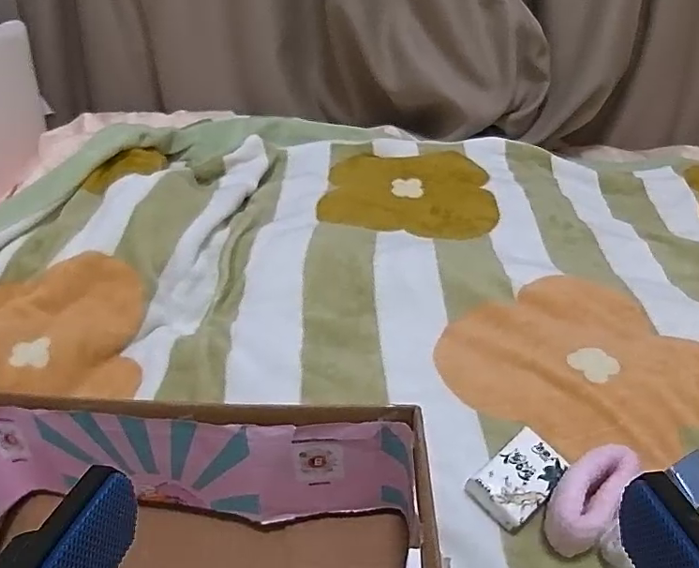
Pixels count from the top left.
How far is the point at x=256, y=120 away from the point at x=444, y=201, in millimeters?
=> Just about 383mm.
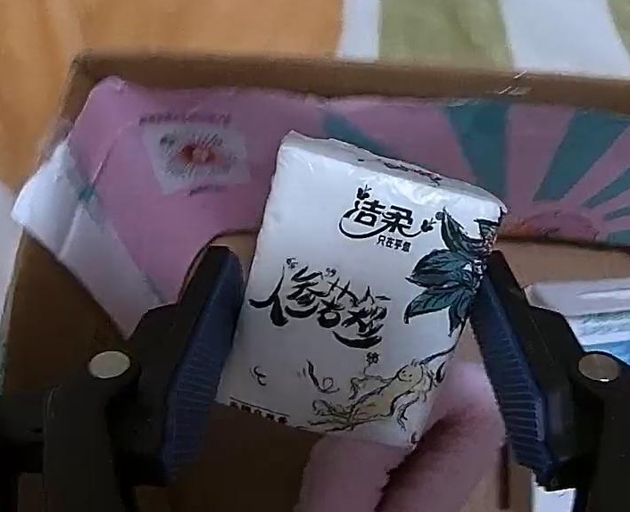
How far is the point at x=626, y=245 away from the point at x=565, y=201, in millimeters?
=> Just about 58mm.
